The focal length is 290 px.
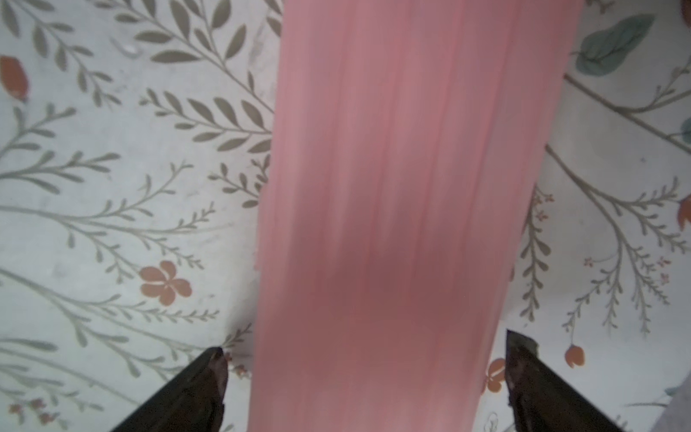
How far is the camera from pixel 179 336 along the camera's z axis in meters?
0.104

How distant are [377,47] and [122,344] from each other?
0.121m

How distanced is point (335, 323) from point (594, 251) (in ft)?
0.348

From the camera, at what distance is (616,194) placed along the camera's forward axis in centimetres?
10.4

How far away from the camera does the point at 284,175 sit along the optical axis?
9.2cm

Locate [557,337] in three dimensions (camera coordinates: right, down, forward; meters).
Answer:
(0.090, 0.048, 0.119)

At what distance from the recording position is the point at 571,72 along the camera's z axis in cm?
9.1

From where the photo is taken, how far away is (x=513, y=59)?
0.088 metres

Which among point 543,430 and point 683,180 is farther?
point 683,180

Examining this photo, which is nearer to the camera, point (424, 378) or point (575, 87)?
point (575, 87)

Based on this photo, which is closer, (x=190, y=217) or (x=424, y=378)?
(x=190, y=217)

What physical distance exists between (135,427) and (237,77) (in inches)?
3.30

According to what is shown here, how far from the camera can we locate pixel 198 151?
0.089 metres

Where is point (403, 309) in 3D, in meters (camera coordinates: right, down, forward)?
(0.022, 0.032, 0.107)

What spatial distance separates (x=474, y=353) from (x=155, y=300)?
117 mm

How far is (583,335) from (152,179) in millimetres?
174

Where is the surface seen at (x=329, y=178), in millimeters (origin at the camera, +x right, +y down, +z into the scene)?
(-5, -11, 92)

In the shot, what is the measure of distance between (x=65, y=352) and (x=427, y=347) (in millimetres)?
122

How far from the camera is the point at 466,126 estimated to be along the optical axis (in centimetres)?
9.2

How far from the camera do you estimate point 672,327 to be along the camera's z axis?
12.3 cm

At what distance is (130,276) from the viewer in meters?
0.098
